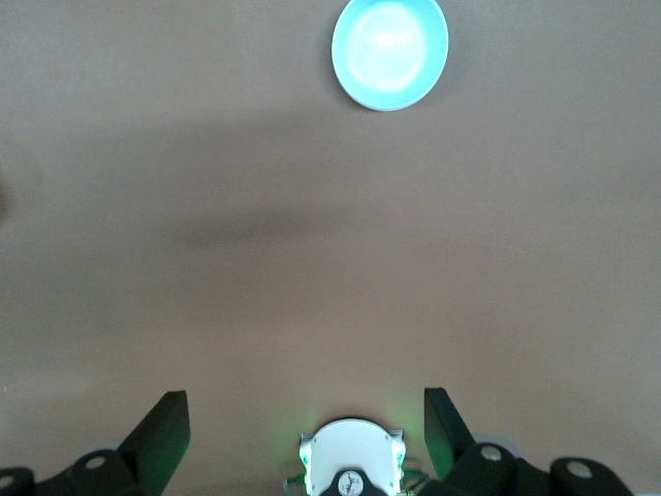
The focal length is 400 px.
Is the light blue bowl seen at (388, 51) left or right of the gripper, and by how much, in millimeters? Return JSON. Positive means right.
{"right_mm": 76}
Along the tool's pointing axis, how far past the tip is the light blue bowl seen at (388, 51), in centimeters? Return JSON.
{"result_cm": 30.8}
